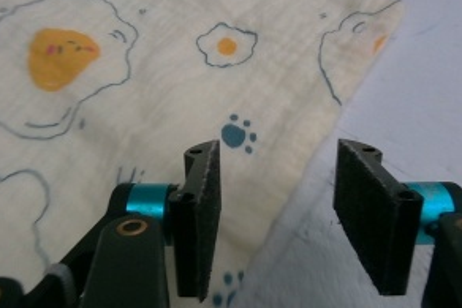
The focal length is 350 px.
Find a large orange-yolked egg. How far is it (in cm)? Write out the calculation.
Location: (59, 57)
Opposite edges: (31, 78), (80, 32)
Size in the image = √((80 − 31)² + (78 − 32)²) = 67 px
Physical size ≈ 3.2 cm
Depth = focal length × physical size ÷ size in the image = 350 × 3.2 ÷ 67 = 16.7 cm
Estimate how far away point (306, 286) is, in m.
0.106
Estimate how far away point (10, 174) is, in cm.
12.3
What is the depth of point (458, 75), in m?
0.157
